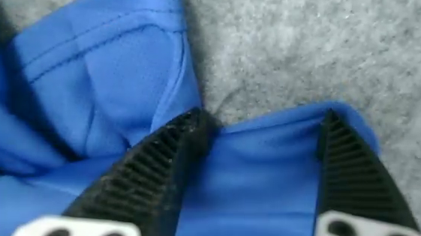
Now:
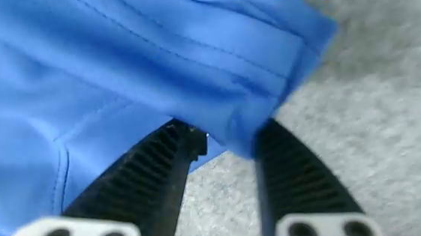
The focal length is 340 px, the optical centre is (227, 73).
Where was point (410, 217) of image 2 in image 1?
out of view
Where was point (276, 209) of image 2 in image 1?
on the gripper
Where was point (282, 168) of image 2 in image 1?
on the gripper
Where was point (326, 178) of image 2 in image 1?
on the gripper
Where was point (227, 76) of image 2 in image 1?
out of view
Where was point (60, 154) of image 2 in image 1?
out of view
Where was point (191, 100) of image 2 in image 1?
out of view
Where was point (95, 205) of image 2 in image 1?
on the gripper
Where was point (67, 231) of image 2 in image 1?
on the gripper
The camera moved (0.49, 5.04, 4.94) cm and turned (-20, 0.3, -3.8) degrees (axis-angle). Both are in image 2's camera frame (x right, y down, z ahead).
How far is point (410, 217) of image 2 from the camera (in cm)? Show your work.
Same point in image 1: out of view, so can't triangulate
Depth by eye: about 19.7 cm
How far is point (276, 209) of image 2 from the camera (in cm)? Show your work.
Same point in image 1: it moves with the camera, so can't triangulate
Depth by eye: about 8.4 cm
